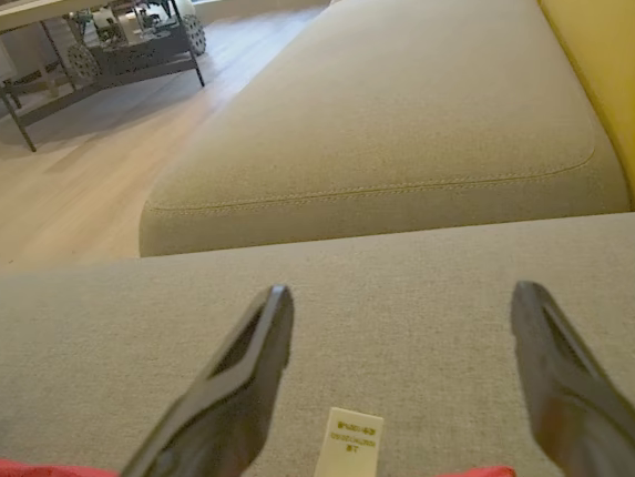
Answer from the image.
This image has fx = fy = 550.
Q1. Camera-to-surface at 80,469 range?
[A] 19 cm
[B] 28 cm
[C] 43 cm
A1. B

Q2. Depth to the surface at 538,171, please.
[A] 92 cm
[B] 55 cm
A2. B

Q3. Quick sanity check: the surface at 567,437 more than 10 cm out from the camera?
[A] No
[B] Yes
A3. A

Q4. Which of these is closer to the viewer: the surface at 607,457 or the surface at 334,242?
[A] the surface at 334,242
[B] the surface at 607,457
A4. B

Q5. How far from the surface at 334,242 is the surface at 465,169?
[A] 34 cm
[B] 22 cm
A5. B

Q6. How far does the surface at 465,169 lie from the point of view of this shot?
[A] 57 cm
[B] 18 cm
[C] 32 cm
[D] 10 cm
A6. A

